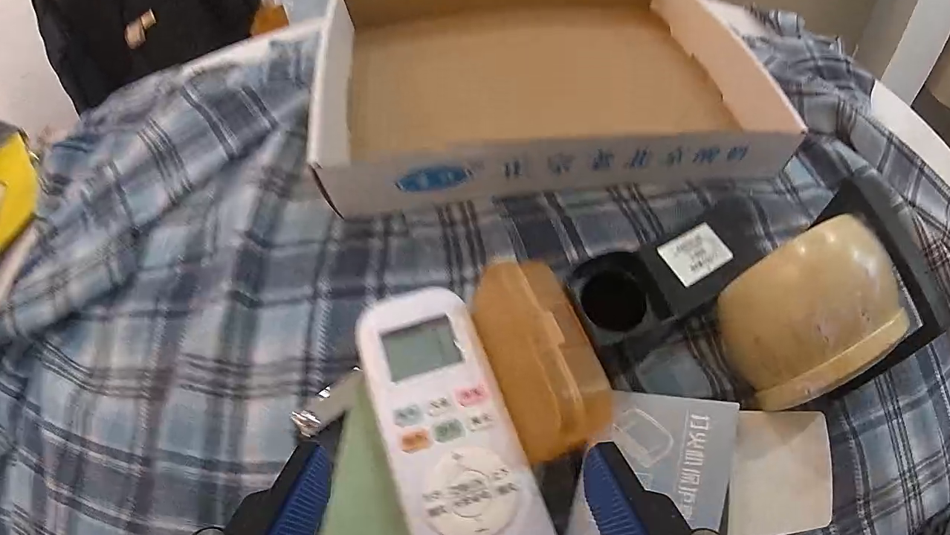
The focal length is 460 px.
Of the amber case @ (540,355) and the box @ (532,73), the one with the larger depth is the box.
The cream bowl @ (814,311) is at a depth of 10.3 cm.
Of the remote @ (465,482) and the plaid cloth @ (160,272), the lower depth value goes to the remote.
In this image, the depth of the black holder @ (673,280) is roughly 16.1 cm.
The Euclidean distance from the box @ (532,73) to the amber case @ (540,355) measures 19.6 cm.
